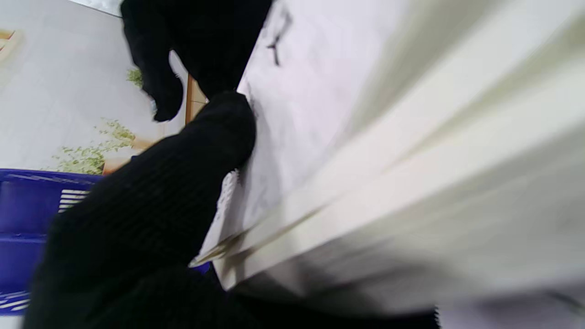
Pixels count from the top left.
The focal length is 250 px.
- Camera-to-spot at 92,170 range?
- 612 mm
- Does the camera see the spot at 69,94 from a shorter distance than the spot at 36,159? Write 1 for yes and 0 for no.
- 0
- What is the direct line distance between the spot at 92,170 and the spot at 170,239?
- 706 mm
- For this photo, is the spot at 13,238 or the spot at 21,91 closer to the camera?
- The spot at 13,238
